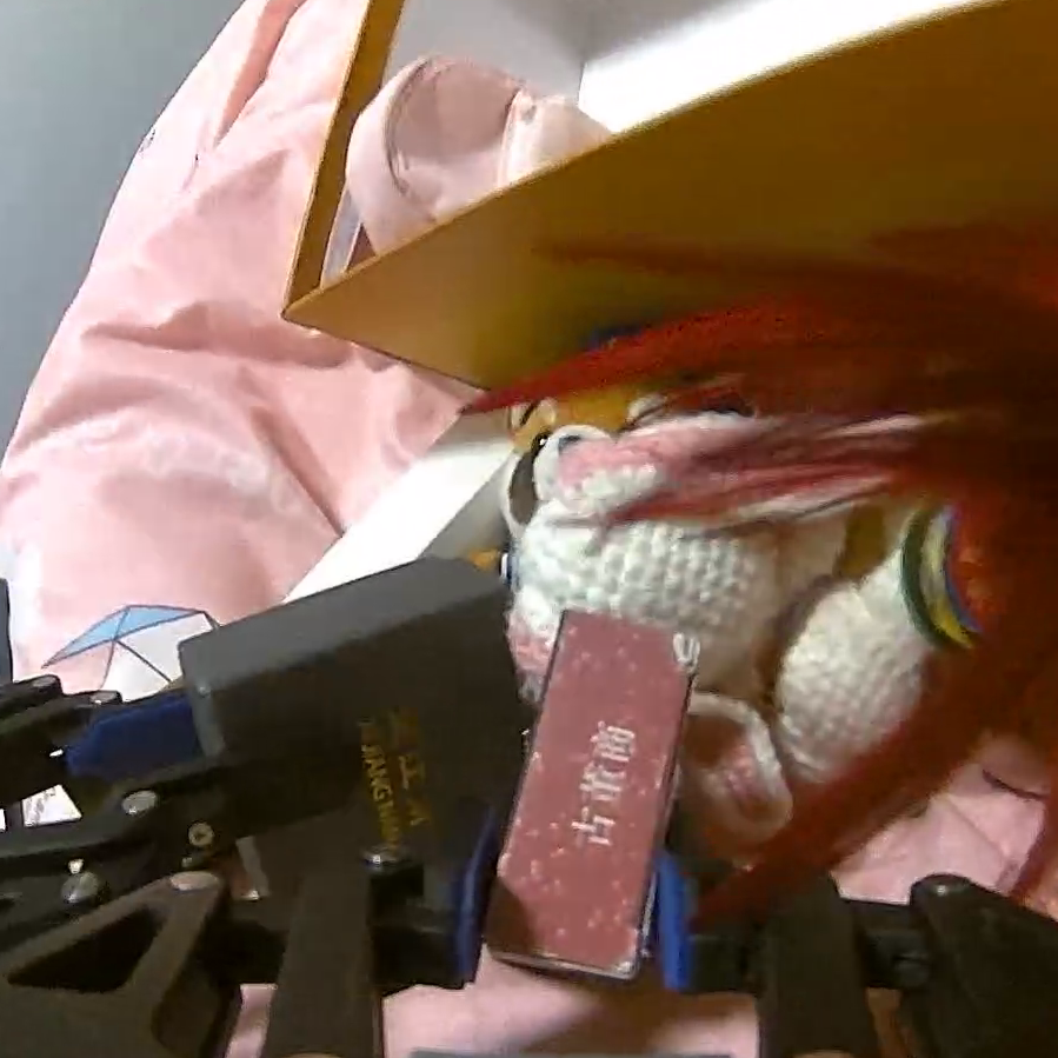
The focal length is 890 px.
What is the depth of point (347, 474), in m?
0.349
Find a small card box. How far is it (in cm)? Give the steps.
Location: (593, 805)
Opposite edges: (521, 784), (671, 811)
Size in pixels = √((671 - 521)² + (811 - 784)²) = 152 px
Real size ≈ 2.2 cm
Distance from the camera = focal length · real size / size in pixels = 890 · 2.2 / 152 = 12.9 cm
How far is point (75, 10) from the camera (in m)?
1.180
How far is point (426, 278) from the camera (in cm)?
23.6
